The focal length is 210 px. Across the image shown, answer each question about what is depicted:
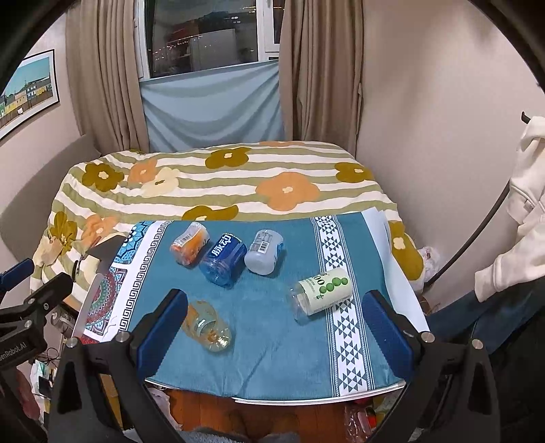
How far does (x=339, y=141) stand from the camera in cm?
142.6

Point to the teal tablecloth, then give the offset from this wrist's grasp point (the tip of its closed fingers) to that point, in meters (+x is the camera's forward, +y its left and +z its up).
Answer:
(273, 327), offset (0.212, 0.001, -0.129)

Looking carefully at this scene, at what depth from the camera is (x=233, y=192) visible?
0.943 metres

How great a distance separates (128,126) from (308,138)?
1.413 metres

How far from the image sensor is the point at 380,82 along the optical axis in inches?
34.55

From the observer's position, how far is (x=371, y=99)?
1028mm

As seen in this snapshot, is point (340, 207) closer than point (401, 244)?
No

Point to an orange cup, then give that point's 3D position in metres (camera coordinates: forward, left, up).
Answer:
(189,243), at (0.417, 0.176, -0.021)

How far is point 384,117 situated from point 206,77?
1.226 metres

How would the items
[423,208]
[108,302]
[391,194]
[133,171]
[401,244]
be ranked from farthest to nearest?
[133,171] > [391,194] > [423,208] > [401,244] > [108,302]

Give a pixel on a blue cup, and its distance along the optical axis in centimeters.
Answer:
[223,259], 37.9 centimeters

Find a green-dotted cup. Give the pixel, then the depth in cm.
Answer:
(320, 295), 32.2 cm

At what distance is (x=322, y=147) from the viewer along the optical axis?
1.275 m

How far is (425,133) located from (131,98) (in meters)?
1.837

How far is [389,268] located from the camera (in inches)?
14.10

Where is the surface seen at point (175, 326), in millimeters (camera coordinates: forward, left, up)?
(89, 48, -47)

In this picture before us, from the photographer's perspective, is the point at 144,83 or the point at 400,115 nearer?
the point at 400,115

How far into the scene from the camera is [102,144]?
3.827 ft

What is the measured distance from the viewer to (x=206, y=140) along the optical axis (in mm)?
1517

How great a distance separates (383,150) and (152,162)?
144.8cm

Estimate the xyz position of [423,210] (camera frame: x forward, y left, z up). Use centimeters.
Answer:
(78.3, -69.2, 10.4)

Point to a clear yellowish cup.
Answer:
(207, 327)

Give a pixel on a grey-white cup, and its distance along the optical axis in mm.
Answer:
(264, 251), 389 mm
